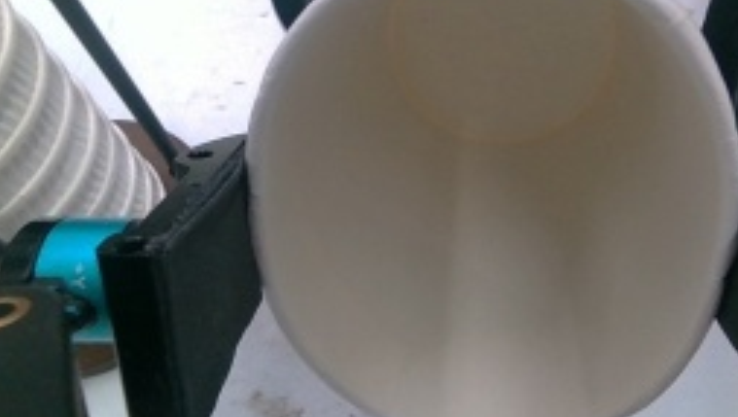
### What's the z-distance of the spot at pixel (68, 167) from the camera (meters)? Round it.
About 0.19 meters from the camera.

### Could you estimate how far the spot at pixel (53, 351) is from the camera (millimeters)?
It's 65 millimeters away.

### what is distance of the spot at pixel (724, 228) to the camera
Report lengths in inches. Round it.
The spot at pixel (724, 228) sits about 3 inches away.

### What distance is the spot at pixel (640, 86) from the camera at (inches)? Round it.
It's 4 inches away.

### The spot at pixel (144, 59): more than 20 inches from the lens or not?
no

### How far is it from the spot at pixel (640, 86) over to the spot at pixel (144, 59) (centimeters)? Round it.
roughly 26 centimeters

